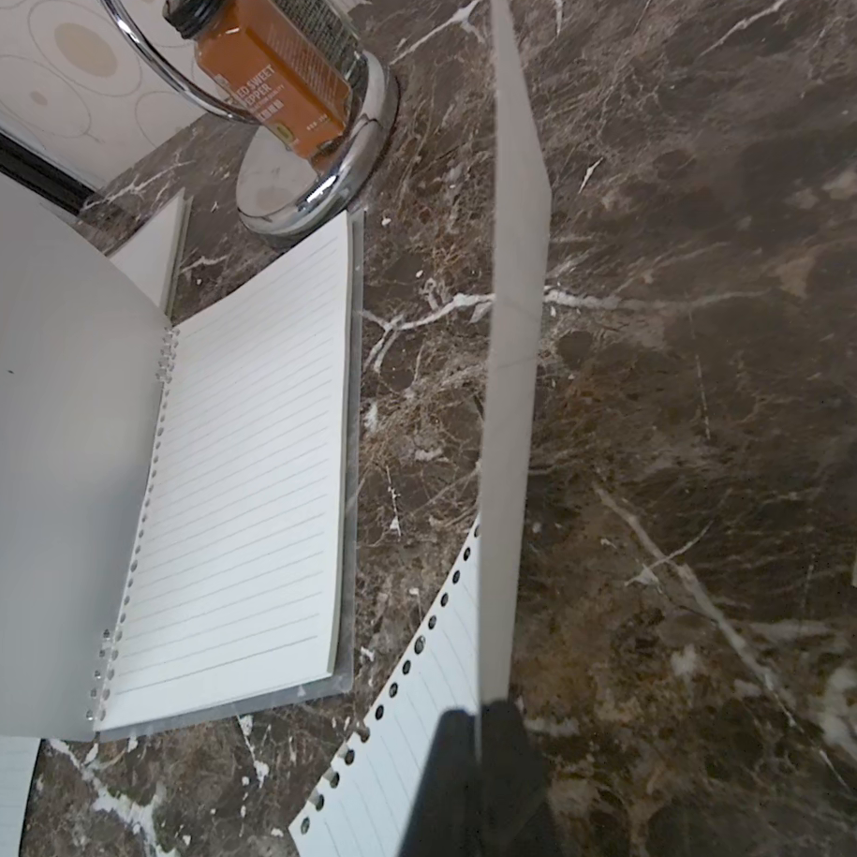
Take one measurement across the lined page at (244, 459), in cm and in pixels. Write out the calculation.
Actual size ≈ 25.2 cm
Edge pixels: (215, 705), (268, 267)
Size in the image = √((268 - 215)² + (705 - 267)²) = 441 px
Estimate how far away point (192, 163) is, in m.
0.613
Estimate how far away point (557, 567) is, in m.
0.226
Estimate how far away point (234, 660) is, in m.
0.305
